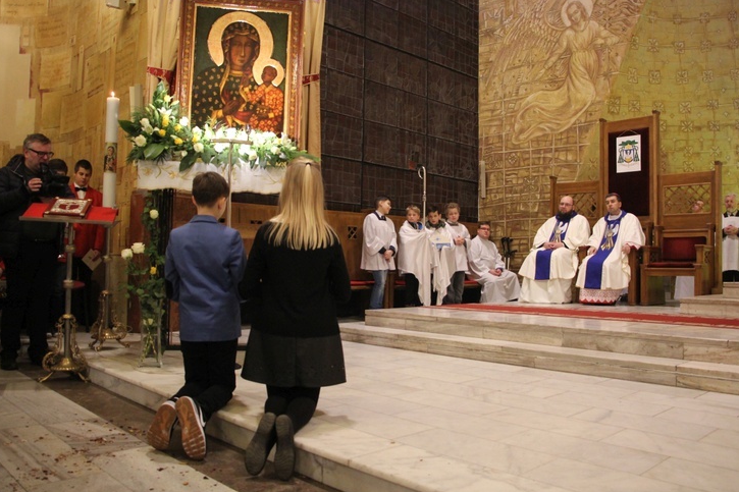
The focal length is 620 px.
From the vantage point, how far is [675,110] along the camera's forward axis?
379 inches

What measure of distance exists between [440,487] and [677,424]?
1586 millimetres

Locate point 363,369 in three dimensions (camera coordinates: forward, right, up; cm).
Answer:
(455, -4, -90)

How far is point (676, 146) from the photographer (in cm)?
951

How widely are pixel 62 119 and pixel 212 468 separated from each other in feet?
21.5

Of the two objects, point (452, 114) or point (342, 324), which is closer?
point (342, 324)

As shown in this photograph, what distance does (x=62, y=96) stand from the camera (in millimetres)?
7767

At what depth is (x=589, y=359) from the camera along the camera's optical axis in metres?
4.42

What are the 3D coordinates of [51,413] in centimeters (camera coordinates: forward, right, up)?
(343, -176, -92)

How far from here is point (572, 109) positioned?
1024 cm

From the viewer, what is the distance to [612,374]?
427 centimetres

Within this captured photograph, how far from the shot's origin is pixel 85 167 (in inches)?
235

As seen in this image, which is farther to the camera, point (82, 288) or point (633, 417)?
point (82, 288)

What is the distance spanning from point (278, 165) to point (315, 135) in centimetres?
252

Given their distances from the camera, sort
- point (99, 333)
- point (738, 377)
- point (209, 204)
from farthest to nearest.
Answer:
point (99, 333)
point (738, 377)
point (209, 204)

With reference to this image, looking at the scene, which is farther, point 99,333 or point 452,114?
point 452,114

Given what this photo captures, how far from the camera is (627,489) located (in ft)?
6.83

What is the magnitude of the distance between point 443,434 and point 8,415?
7.70 ft

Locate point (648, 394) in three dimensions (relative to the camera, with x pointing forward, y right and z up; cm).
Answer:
(373, 167, -89)

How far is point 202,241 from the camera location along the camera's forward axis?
2.97 meters

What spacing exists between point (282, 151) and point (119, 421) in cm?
232

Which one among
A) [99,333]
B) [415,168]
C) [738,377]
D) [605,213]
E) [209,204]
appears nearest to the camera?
[209,204]

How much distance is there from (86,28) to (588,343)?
682cm
